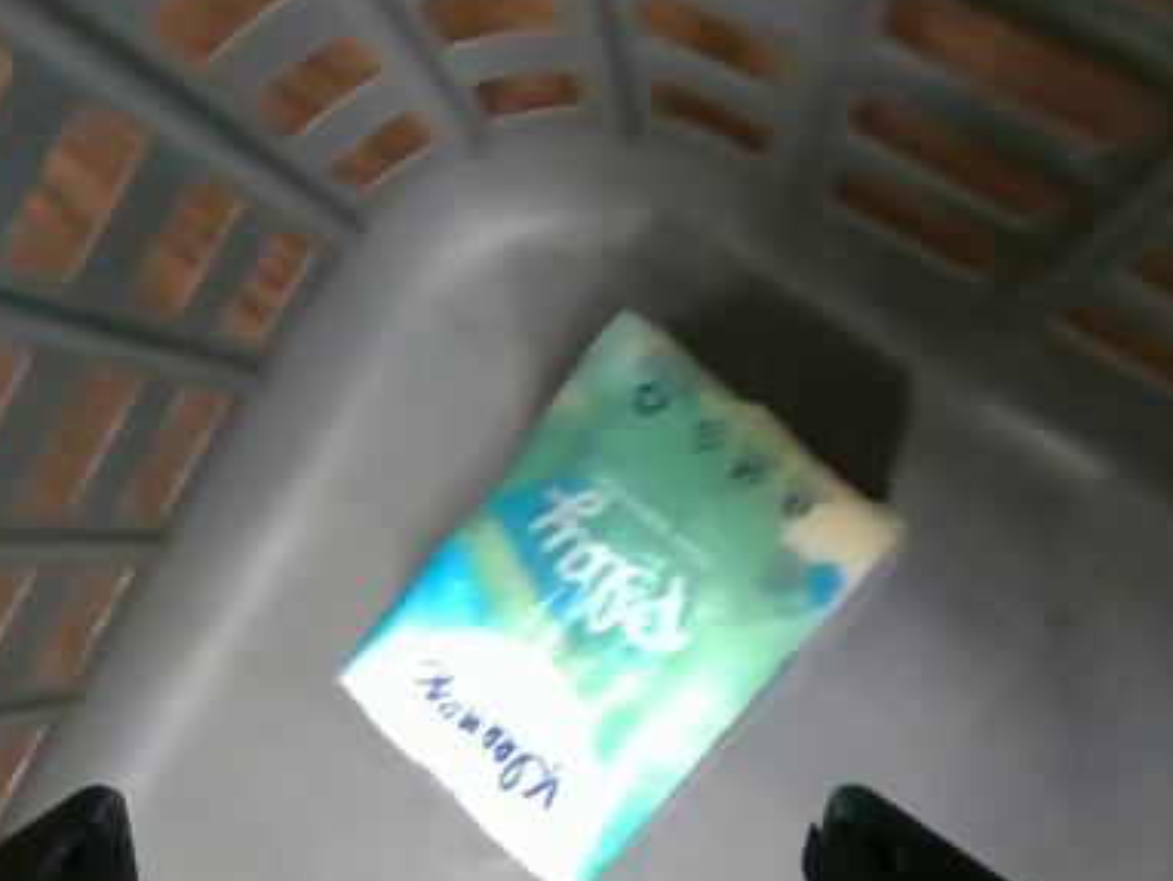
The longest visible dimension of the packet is 0.074 m.
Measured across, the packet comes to 0.048 m.
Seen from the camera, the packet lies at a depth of 0.141 m.
